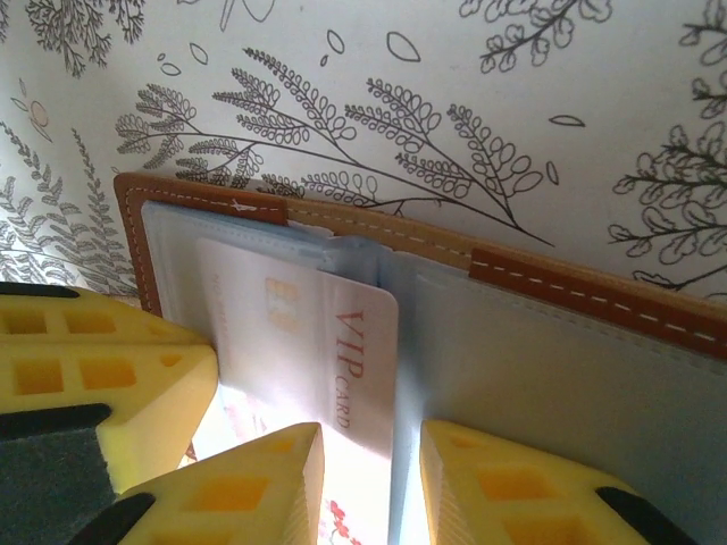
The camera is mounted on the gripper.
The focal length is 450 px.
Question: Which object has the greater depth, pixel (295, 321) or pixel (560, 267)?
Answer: Pixel (295, 321)

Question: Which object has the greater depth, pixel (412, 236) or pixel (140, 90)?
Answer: Pixel (140, 90)

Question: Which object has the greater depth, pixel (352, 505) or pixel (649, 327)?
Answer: Pixel (352, 505)

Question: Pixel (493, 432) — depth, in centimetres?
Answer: Approximately 8.1 cm

